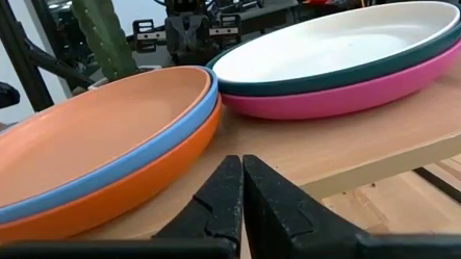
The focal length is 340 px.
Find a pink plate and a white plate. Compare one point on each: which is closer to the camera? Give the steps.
Pink plate: at (343, 100), depth ≈ 19.9 cm
White plate: at (353, 37), depth ≈ 32.5 cm
Depths: 19.9 < 32.5
Answer: pink plate
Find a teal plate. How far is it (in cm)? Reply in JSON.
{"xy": [341, 78], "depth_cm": 19.2}
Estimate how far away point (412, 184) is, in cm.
35.8
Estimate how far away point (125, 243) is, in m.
0.036
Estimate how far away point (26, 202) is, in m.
0.141
